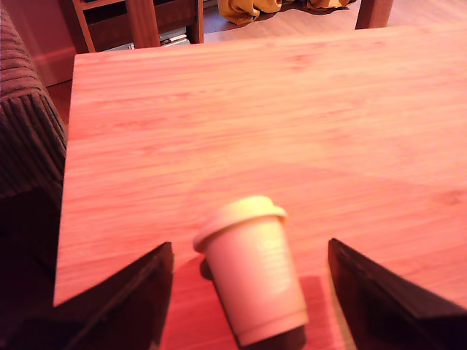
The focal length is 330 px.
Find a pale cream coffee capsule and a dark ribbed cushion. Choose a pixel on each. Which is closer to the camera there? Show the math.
Pale cream coffee capsule: pixel (252, 281), depth: about 10.6 cm
Dark ribbed cushion: pixel (25, 138), depth: about 42.2 cm
Comparison: 10.6 < 42.2
Closer: pale cream coffee capsule
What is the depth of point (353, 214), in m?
0.154
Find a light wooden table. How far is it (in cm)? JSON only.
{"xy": [292, 109], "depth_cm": 19.8}
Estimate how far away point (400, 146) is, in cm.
18.3
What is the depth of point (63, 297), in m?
0.125
